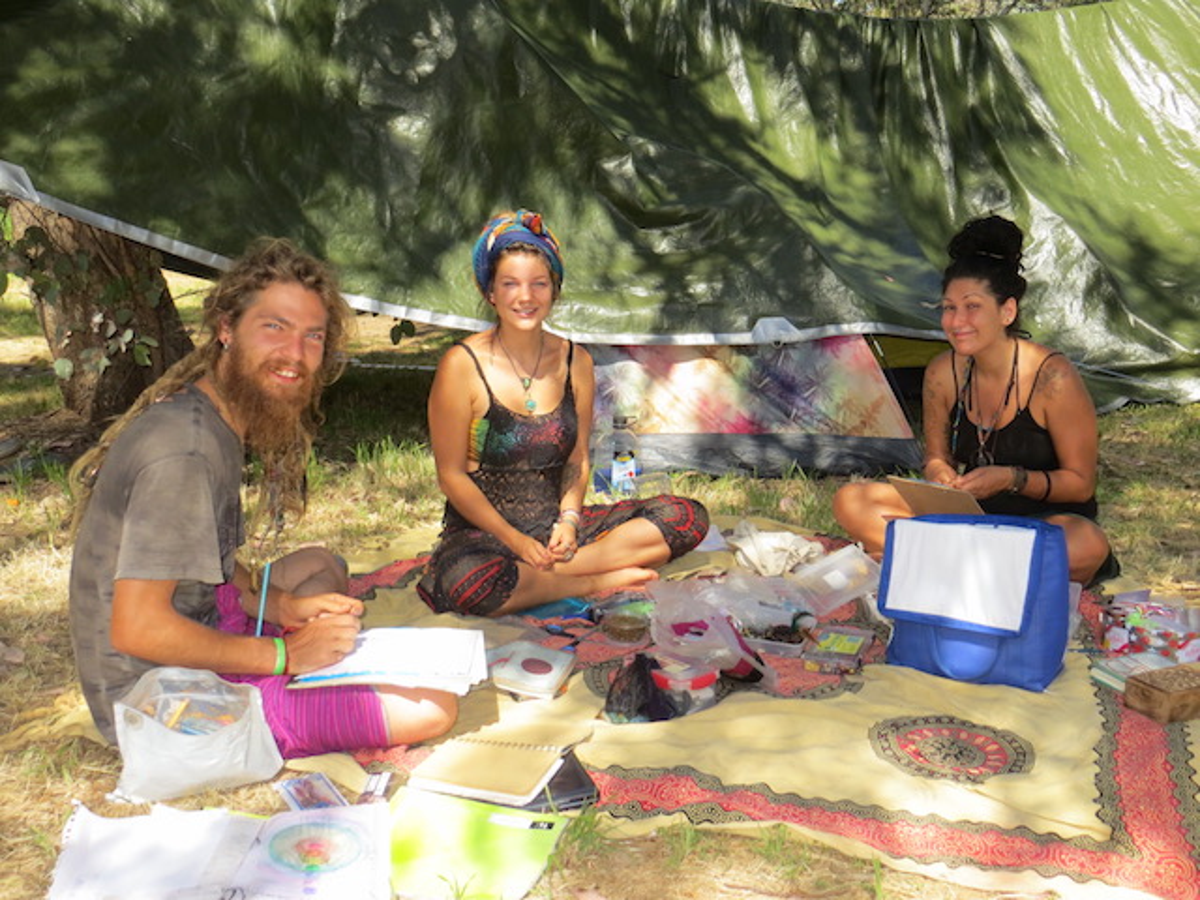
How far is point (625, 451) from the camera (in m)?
5.297
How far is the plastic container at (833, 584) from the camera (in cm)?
416.4
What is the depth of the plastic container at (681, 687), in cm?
328.3
